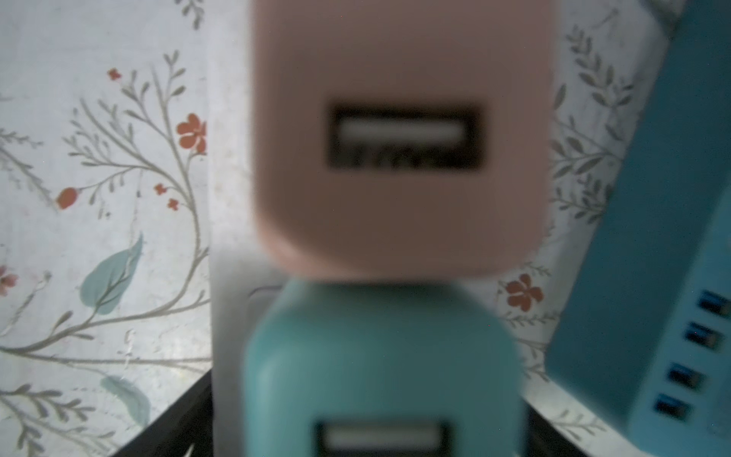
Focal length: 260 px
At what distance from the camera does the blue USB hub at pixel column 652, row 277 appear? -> 3.2 inches.
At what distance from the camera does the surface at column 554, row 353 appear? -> 4.0 inches.
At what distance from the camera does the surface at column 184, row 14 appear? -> 3.5 inches.
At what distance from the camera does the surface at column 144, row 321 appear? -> 3.8 inches.
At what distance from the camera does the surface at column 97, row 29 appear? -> 3.5 inches.
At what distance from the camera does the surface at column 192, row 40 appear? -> 3.6 inches.
